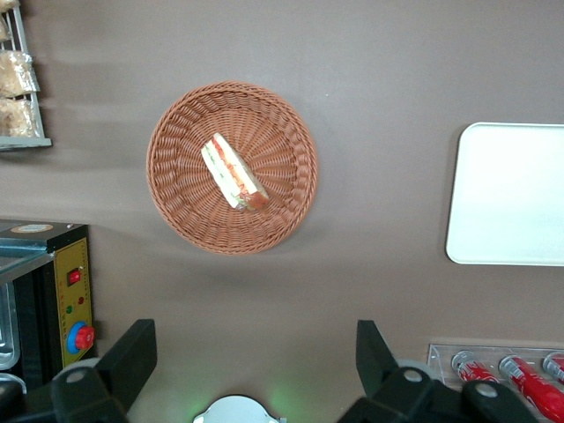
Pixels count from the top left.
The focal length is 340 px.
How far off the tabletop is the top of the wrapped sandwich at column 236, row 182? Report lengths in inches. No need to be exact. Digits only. 5
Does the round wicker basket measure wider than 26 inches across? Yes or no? no
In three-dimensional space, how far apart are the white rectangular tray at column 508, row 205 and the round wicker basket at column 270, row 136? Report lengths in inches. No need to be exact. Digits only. 18
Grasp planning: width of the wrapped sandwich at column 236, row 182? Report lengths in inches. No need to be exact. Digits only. 2
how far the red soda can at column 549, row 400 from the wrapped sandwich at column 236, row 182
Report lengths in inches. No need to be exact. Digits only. 26
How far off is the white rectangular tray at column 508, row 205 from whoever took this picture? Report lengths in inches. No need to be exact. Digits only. 25
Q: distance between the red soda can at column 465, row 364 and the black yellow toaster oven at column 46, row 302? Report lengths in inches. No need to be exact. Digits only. 31
